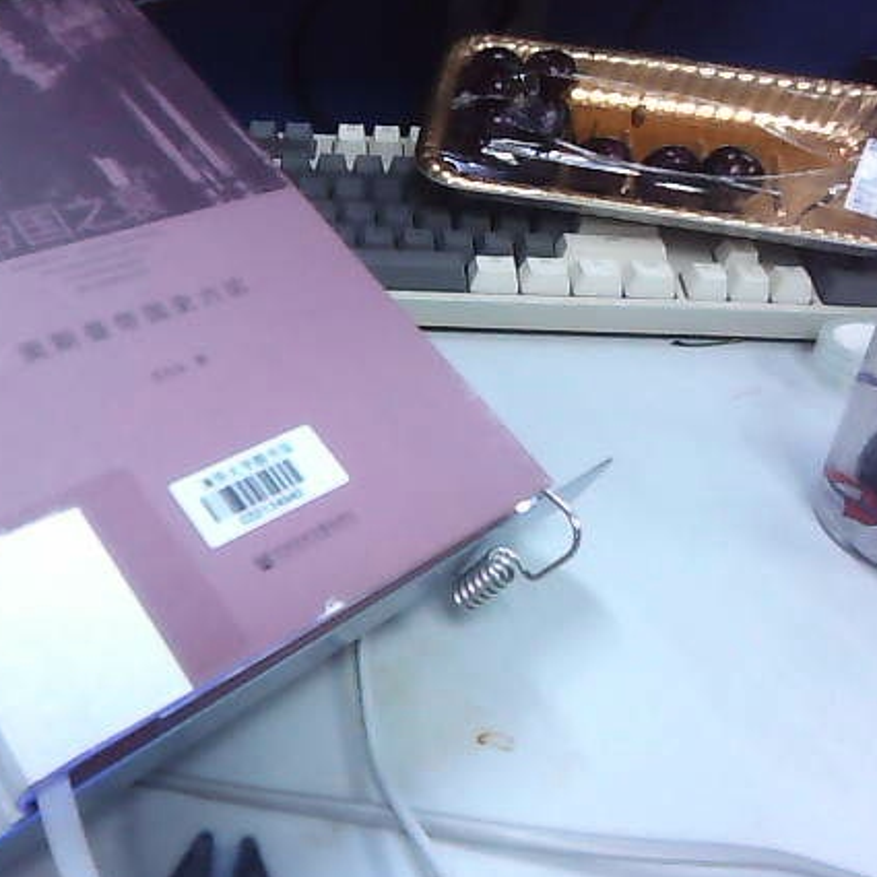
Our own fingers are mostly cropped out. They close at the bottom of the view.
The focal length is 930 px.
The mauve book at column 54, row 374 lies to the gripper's left.
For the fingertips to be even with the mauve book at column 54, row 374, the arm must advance 13.5 centimeters.
